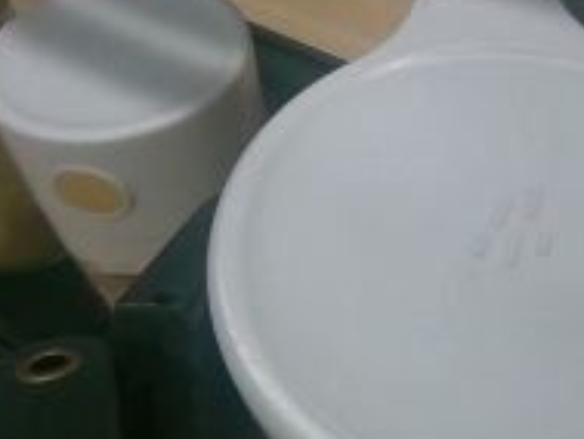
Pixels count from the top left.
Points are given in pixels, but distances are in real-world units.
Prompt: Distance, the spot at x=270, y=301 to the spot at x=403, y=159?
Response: 0.8 inches or so.

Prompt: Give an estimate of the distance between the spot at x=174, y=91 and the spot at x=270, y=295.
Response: It's about 4.0 inches.

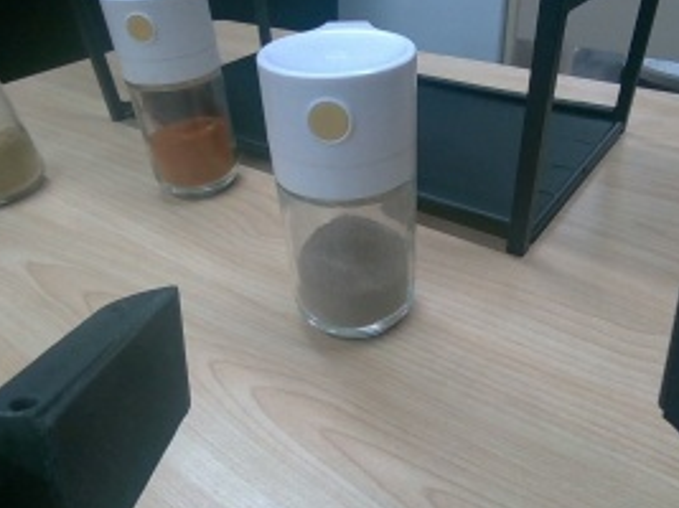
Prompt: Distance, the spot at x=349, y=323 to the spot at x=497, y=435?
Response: 3.4 inches or so.

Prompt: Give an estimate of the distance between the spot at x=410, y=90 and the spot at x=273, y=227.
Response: It's about 7.2 inches.

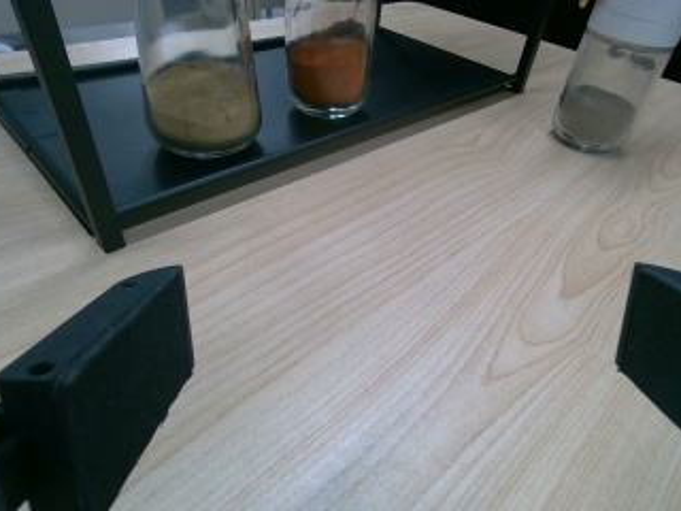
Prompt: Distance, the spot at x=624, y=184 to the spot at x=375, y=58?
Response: 9.8 inches or so.

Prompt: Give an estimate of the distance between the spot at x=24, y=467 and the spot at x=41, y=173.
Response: It's about 10.2 inches.

